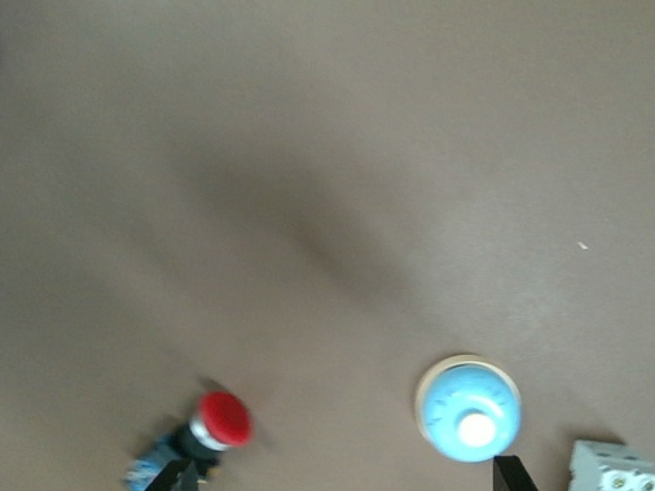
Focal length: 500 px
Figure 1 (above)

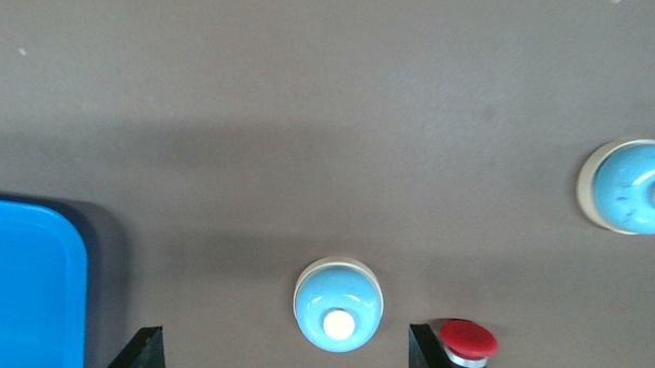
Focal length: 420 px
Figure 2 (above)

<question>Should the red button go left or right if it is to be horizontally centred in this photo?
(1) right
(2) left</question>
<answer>(2) left</answer>
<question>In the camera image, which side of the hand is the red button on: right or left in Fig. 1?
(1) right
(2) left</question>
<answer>(2) left</answer>
